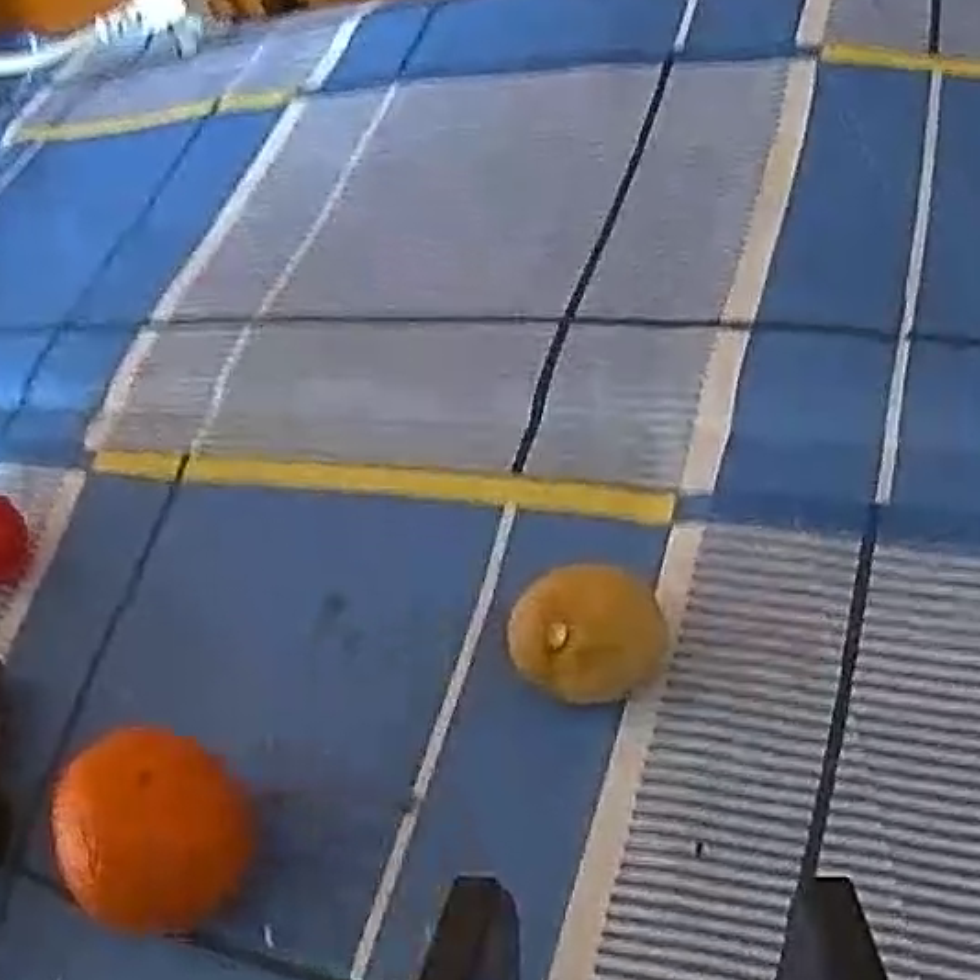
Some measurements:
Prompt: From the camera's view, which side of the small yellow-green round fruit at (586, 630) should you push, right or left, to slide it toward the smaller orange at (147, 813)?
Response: Right.

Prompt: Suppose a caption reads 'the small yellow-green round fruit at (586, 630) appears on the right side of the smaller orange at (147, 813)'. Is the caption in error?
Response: No.

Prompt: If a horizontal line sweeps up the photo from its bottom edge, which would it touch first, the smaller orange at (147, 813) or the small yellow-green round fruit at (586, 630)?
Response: The smaller orange.

